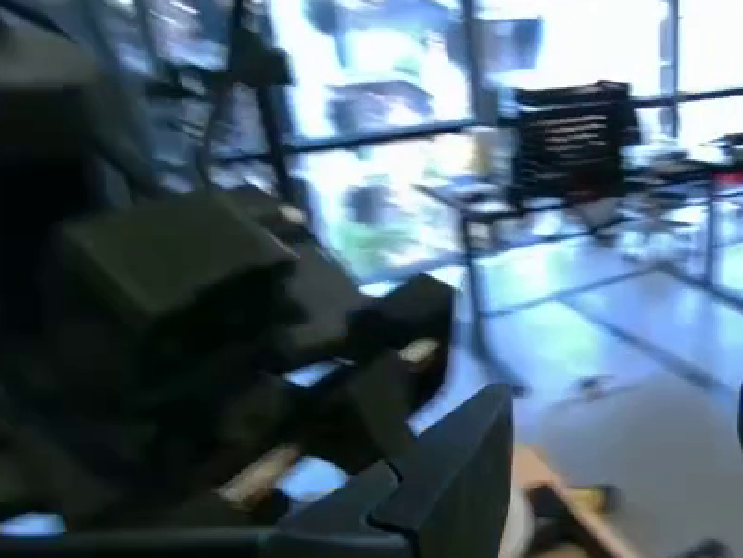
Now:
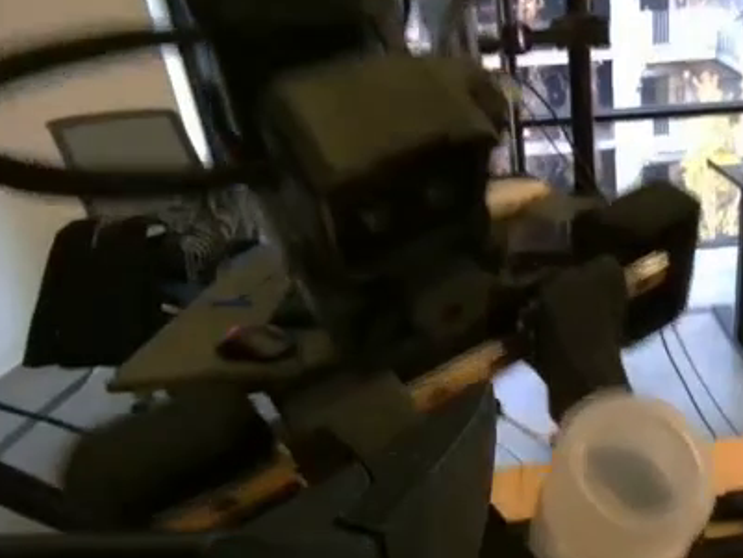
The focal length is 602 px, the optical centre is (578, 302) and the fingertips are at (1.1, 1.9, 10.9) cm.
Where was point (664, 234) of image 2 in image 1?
[430, 323]
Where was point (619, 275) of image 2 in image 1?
[399, 357]
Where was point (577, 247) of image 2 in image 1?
[352, 339]
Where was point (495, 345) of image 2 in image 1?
[289, 447]
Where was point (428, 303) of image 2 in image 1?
[233, 414]
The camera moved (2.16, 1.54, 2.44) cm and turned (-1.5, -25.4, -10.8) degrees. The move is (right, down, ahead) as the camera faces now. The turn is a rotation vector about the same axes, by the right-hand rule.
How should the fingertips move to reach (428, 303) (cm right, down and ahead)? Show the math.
Match in image 1: (233, 414)
Lens distortion: small
Without the rotation = (233, 414) rotated by (1.5, 25.4, 10.8) degrees = (520, 349)
Shift in x = 520 - 428 = 92 px
Pixels from centre = 520 - 578 = -58 px
Depth = (focal length * move right - pixels from centre * move ahead) / shift = (602 * 2.16 - (-58) * 2.44) / 92 = (1300.32 - (-141.52)) / 92 = 1441.84 / 92 = 15.7 cm
Right of the camera = (x - centre x) * depth / focal length = (428 - 578) * 15.7 / 602 = -3.9 cm
Down from the camera = (y - centre y) * depth / focal length = (303 - 302) * 15.7 / 602 = 0.0 cm
From the fingertips = (right, down, depth) - fingertips = (-3.9, 0.0, 15.7) - (1.1, 1.9, 10.9) = (-5.0, -1.9, 4.8) cm
Between the fingers? no
